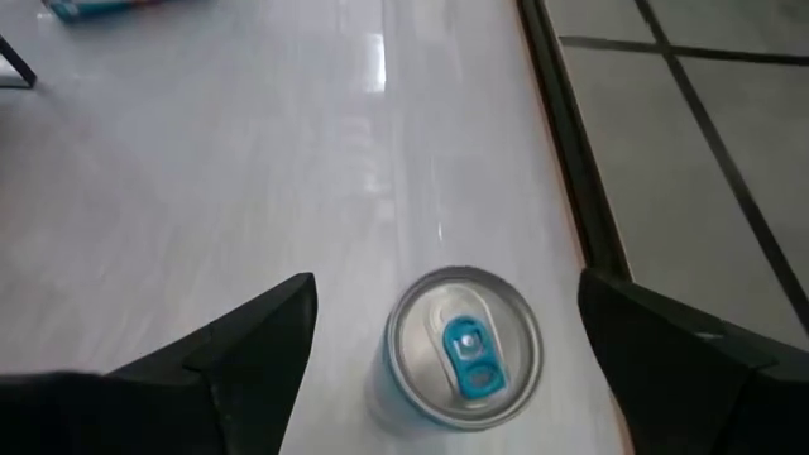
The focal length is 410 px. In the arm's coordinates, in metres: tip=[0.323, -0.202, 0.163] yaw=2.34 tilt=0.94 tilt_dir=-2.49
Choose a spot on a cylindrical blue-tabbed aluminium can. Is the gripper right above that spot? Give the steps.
Cylindrical blue-tabbed aluminium can: at (456, 368)
Spot straight below the gripper: (418, 333)
Offset right in the image ≈ 0.012 m
Offset up in the image ≈ -0.012 m
Image right, in the arm's axes = (cos(yaw), sin(yaw)) = (cos(2.34), sin(2.34)) = (-0.696, 0.718)
Image up, in the arm's axes = (-sin(yaw), cos(yaw)) = (-0.718, -0.696)
Move = offset right × image right + offset up × image up = 0.012 × (-0.696, 0.718) + (-0.012) × (-0.718, -0.696) = (0.000, 0.017) m
Target = tip + move = (0.323, -0.202) + (0.000, 0.017) = (0.323, -0.185) m
Length of the move = √(0.000² + 0.017²) = 0.017 m
Lined up (within 0.02 m)? 0.017 < 0.02, so yes
